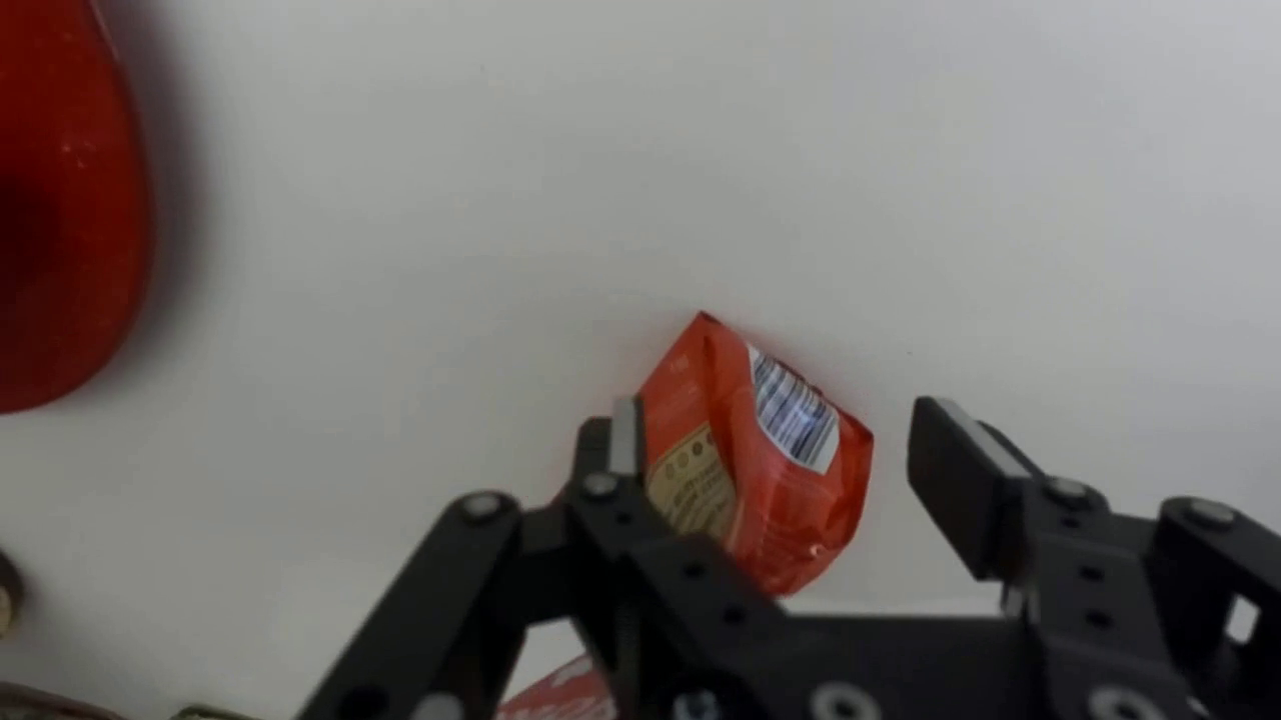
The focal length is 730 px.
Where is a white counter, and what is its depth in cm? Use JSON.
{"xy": [399, 301], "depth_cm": 25.0}
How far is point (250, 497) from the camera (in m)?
0.31
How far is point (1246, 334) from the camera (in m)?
0.21
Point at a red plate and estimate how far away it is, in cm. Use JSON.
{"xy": [59, 220], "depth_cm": 24.2}
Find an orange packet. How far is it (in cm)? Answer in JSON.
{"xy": [791, 501], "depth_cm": 19.5}
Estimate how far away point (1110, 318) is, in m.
0.21
